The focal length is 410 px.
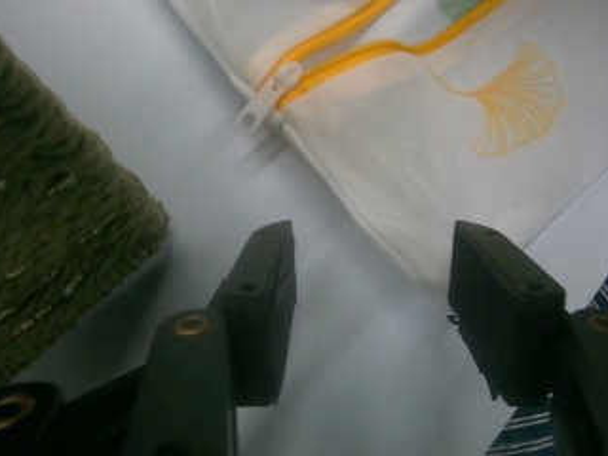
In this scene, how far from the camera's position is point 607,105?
16.3 centimetres

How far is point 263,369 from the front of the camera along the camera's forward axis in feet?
0.216

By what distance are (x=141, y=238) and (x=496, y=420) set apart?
0.120 metres

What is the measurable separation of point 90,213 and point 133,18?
0.106 metres

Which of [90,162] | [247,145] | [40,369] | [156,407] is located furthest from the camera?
[247,145]

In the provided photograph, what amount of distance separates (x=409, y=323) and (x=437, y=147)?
0.204 ft

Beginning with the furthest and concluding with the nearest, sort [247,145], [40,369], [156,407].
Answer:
[247,145] > [40,369] > [156,407]

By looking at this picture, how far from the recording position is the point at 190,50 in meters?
0.159

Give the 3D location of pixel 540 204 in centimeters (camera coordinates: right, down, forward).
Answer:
(8.8, -0.9, 14.8)

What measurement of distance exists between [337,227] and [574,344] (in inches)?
3.42

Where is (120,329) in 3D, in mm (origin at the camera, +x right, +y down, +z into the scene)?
(-54, 30, 126)

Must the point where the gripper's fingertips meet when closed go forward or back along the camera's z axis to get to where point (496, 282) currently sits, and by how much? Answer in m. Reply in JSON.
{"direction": "back", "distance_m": 0.040}

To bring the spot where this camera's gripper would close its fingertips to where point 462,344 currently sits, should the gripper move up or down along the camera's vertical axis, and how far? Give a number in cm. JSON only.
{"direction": "down", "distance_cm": 3.1}

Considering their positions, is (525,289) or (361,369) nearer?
(525,289)

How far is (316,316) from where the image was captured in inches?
5.14

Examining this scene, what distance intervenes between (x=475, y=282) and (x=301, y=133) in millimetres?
69

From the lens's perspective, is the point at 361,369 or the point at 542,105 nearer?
the point at 361,369

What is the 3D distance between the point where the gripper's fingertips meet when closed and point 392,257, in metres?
0.017

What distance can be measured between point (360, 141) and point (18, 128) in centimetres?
9.2

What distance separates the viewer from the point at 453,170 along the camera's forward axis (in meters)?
0.142

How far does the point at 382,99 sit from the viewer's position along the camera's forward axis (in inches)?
5.42

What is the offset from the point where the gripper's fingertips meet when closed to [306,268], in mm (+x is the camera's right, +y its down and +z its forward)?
(-16, 6, 23)

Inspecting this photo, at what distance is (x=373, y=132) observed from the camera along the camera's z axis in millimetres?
134

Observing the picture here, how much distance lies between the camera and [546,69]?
0.167 meters

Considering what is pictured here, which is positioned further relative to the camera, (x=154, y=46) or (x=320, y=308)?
(x=154, y=46)

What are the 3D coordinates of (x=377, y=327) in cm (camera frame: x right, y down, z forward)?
(2.4, 3.2, 13.1)

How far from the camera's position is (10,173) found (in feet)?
0.224
